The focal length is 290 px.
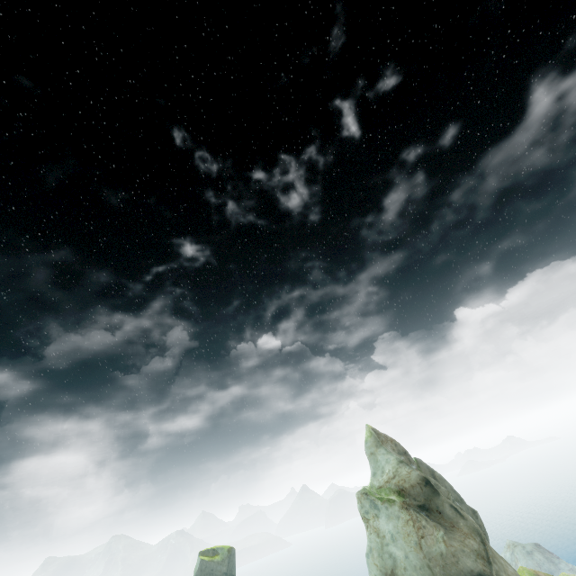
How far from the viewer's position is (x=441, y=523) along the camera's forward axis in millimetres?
30547

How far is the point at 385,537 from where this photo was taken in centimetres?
3112

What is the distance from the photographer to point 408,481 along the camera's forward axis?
33469 mm

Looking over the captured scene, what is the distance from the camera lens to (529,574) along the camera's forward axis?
43625mm

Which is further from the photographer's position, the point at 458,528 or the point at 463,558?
the point at 458,528

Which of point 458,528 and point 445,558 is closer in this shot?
point 445,558

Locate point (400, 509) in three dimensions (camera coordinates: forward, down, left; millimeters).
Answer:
(31750, 24457, -12452)

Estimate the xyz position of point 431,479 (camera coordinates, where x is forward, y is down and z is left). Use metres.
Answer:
(37.50, 24.90, -18.69)

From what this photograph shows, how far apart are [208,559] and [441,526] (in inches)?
1709

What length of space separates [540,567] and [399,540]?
50.7 m

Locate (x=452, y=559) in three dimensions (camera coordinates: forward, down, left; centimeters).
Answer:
(2781, 2620, -1586)

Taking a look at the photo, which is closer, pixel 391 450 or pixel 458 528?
pixel 458 528

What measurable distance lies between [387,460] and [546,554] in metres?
52.3

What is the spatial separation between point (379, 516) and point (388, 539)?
2104 mm

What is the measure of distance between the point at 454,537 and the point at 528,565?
48.5 metres

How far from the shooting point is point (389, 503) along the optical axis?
32.7 m

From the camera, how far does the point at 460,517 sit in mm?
30797

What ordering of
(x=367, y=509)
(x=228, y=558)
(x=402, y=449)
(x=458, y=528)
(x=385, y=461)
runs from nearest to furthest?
(x=458, y=528) < (x=367, y=509) < (x=385, y=461) < (x=402, y=449) < (x=228, y=558)

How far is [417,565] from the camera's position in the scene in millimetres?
28391

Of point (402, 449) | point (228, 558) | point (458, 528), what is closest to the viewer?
point (458, 528)

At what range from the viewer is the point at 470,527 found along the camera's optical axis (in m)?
29.9

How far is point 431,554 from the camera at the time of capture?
28.5 m

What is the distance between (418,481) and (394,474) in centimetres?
258
